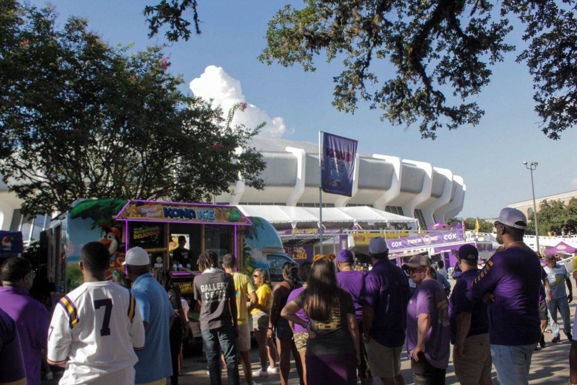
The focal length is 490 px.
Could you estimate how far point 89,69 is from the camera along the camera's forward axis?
1505cm

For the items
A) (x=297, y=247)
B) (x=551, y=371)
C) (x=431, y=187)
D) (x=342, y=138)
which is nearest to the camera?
(x=551, y=371)

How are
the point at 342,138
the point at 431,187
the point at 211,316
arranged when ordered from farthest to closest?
the point at 431,187 > the point at 342,138 > the point at 211,316

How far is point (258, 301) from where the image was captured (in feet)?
26.1

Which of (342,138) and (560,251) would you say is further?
(560,251)

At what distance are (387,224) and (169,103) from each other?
28992mm

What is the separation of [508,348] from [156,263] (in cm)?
774

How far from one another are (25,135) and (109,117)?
7.84 feet

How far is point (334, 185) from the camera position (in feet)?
53.6

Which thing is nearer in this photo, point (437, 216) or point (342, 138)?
point (342, 138)

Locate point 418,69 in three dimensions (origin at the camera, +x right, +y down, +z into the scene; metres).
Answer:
(2.70, -2.57, 10.30)

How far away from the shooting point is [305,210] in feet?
146

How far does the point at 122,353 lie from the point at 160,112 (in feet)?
43.8

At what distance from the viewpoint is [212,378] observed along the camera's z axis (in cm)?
577

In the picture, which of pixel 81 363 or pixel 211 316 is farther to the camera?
pixel 211 316

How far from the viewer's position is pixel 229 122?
18234 mm

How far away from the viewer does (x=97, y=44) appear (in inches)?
597

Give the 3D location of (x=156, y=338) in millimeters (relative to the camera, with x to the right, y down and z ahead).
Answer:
(-1146, 1267, 4309)

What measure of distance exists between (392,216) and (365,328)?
4074 cm

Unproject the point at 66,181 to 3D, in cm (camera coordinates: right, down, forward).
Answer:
(-746, -38, 1662)

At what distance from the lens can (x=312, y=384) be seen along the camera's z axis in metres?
4.23

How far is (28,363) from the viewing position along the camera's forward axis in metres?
3.51

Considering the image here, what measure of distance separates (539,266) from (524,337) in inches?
21.6
